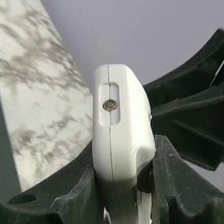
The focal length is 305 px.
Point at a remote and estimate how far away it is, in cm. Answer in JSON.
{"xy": [120, 139], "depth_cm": 9.9}
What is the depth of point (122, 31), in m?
0.811
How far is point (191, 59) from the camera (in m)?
0.272
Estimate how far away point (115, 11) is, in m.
0.808
